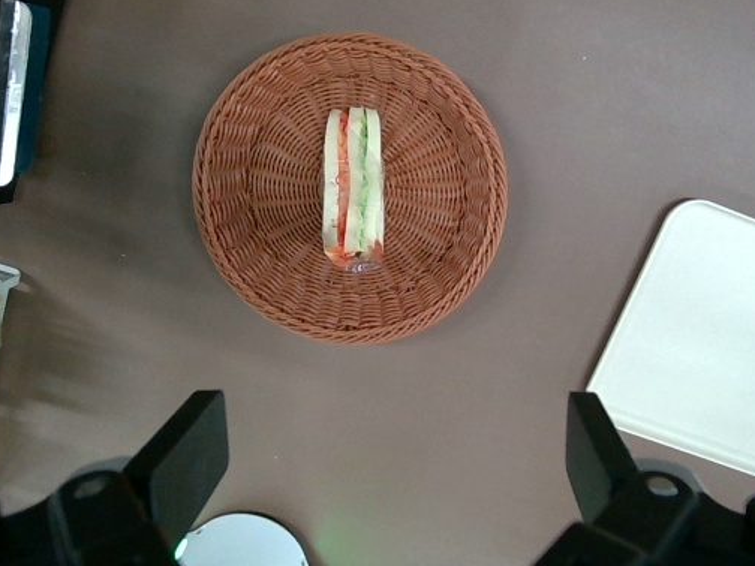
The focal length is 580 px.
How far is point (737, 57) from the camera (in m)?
0.562
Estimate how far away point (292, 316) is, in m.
0.574
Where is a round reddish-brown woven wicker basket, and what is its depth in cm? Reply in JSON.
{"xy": [261, 147], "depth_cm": 57.7}
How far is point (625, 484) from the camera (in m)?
0.108
